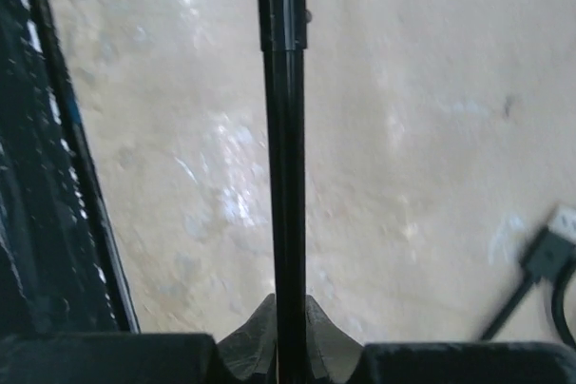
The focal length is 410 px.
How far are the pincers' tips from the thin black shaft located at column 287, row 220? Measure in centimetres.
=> Around 6.0 cm to the thin black shaft located at column 287, row 220.
